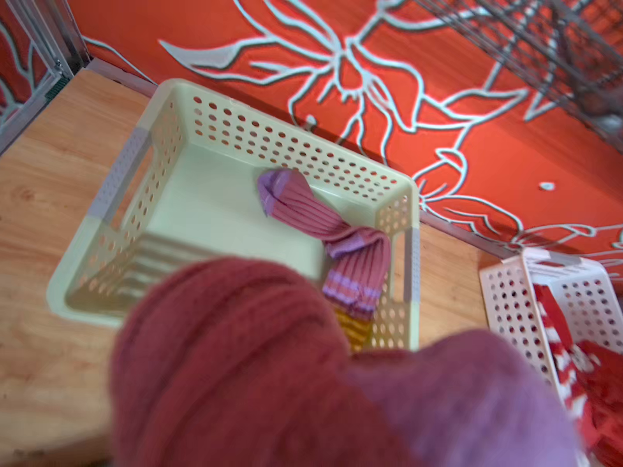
depth from camera for the surface at column 224, row 60 29.9cm
depth from camera for the surface at column 349, row 423 6.7cm
depth from camera for the surface at column 144, row 134 23.0cm
depth from camera for the surface at column 360, row 21 23.1cm
